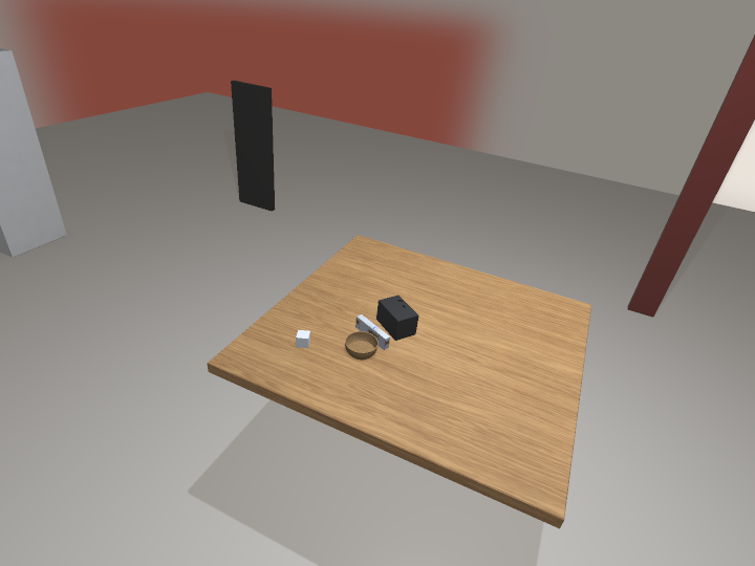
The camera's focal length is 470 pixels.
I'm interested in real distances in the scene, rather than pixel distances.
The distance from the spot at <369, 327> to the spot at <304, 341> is 0.154 meters.
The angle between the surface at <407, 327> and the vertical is 0°.
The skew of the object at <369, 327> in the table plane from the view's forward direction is 45°.
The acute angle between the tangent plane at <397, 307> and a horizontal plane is 2°.
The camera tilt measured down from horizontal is 33°.
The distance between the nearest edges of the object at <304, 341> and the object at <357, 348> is 0.082 meters.
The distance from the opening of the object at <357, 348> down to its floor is 0.022 meters.
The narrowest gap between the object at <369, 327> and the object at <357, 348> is 0.009 meters.
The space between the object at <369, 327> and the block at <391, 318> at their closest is 0.030 meters.
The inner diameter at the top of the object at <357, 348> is 0.071 meters.
